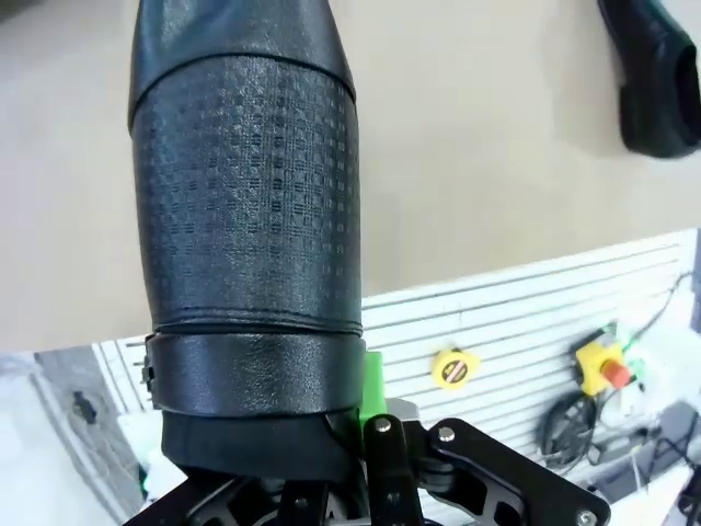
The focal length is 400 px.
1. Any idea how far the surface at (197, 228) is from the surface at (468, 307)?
~0.494 metres
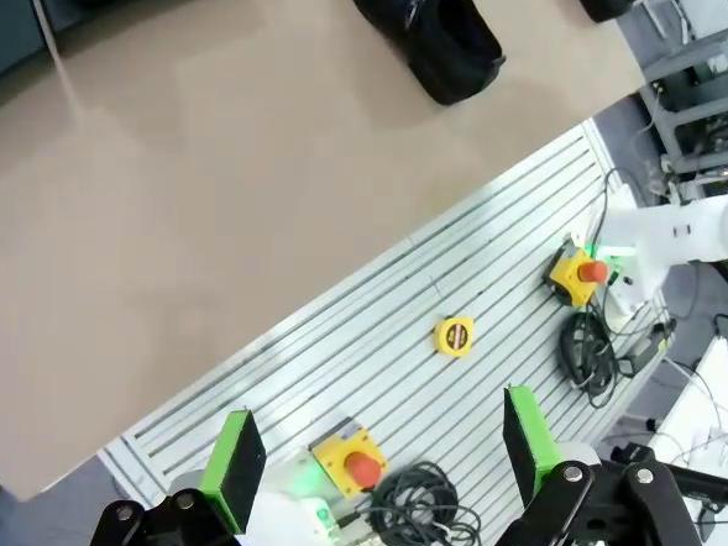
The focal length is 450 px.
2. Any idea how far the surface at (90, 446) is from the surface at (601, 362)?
~0.826 metres
